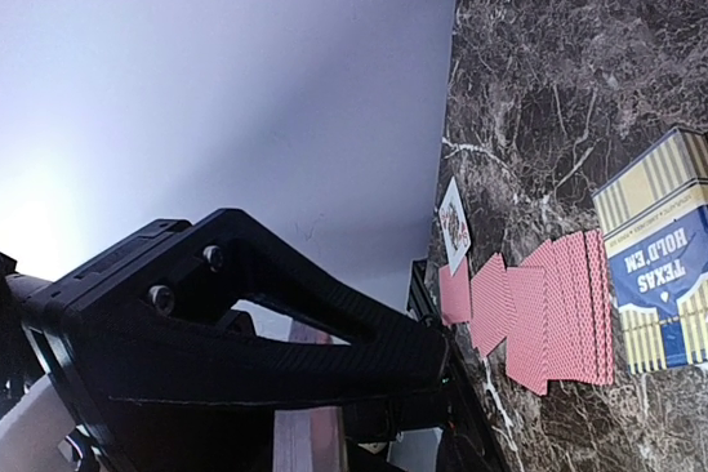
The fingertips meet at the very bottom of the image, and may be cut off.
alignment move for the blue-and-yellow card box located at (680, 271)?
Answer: 4.8 inches right and 0.4 inches up
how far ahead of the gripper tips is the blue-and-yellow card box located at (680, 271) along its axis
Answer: approximately 2.4 inches
